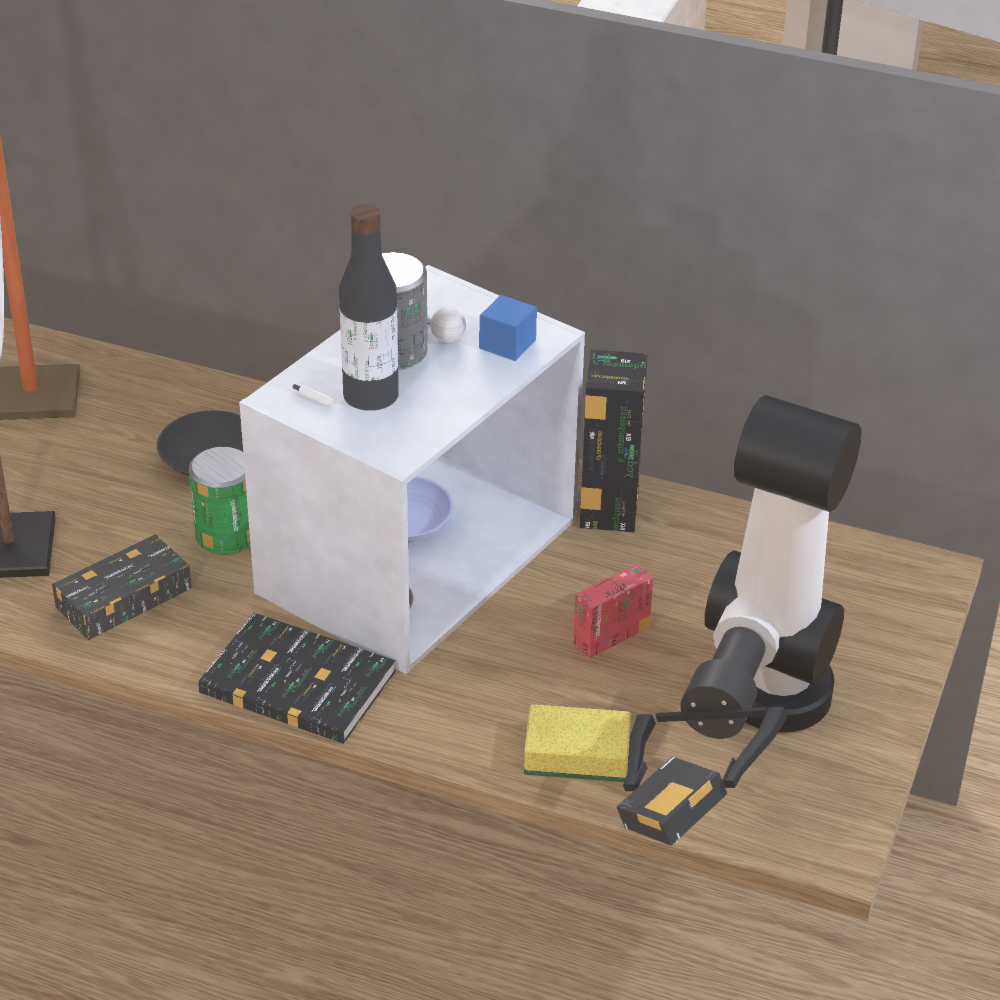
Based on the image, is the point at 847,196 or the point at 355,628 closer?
the point at 355,628

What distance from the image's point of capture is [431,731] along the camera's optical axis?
7.905 ft

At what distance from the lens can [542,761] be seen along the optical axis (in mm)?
2346

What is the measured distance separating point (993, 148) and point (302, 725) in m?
1.063

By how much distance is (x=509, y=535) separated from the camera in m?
2.647

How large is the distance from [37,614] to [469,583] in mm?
494

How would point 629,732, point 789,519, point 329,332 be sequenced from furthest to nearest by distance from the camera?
point 329,332 > point 629,732 > point 789,519

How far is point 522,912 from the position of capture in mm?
3158

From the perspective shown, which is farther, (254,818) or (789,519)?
(254,818)

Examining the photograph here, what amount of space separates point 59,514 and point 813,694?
0.927 metres

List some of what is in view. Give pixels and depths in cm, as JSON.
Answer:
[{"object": "bottle", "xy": [368, 318], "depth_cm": 231.3}, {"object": "box", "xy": [122, 586], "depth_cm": 252.6}]

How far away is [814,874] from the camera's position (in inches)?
89.06

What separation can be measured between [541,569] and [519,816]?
1.201 ft

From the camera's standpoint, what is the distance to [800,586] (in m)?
2.291

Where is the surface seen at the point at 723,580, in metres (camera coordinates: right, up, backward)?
(0.238, -0.086, -2.379)

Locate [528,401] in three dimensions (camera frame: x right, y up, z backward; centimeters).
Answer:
(3.3, 11.5, -261.1)

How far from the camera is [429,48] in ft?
9.348

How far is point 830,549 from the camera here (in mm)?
2647
